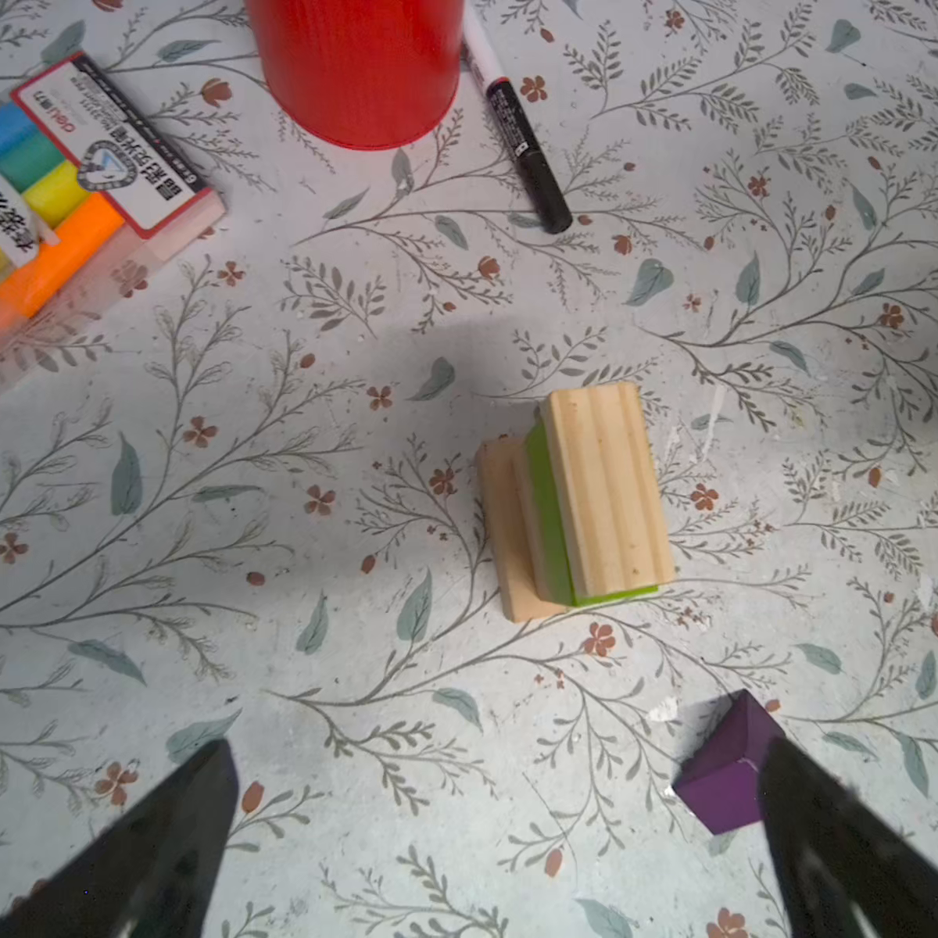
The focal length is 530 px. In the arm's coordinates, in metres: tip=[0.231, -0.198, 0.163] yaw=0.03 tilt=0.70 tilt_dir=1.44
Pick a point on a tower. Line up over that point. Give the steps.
Tower: pixel (598, 495)
Where the gripper would land: (446, 666)
Error right in the image ≈ 0.040 m
Error up in the image ≈ 0.057 m
Image right, in the arm's axes = (cos(yaw), sin(yaw)) = (cos(0.03), sin(0.03)) = (1.000, 0.030)
Image up, in the arm's axes = (-sin(yaw), cos(yaw)) = (-0.030, 1.000)
Move = error right × image right + error up × image up = 0.040 × (1.000, 0.030) + 0.057 × (-0.030, 1.000) = (0.038, 0.058) m
New position = tip + move = (0.231, -0.198) + (0.038, 0.058) = (0.269, -0.140) m
Length of the move = √(0.038² + 0.058²) = 0.069 m
Already lined up (within 0.02 m)? 0.069 ≥ 0.02, so no
